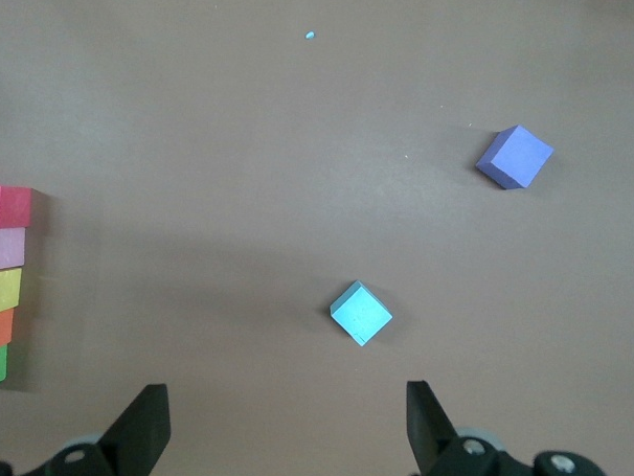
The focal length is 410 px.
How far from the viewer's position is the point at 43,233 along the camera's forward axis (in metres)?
0.608

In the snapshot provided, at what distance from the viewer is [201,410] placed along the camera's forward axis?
2.046ft

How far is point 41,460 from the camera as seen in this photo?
0.634 meters

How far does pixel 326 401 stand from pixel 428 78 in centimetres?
50.3

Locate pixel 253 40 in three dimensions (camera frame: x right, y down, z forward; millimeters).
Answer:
(-91, -285, 582)

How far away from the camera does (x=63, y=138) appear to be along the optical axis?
59.6 centimetres

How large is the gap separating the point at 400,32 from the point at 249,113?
24.5 centimetres

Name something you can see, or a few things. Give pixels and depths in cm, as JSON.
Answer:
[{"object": "purple block", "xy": [515, 155], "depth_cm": 53.0}, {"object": "light blue block", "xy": [361, 313], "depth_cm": 55.3}]

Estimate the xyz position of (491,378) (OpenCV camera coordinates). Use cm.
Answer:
(26.5, 21.4, 61.3)

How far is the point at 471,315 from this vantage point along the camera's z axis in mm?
607

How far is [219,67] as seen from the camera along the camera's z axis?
1.921 feet

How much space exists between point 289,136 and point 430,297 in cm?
31.7

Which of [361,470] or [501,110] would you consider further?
[361,470]

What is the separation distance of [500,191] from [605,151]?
162 mm

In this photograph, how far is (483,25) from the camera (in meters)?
0.577

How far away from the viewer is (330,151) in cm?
59.3

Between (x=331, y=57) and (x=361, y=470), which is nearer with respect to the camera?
(x=331, y=57)
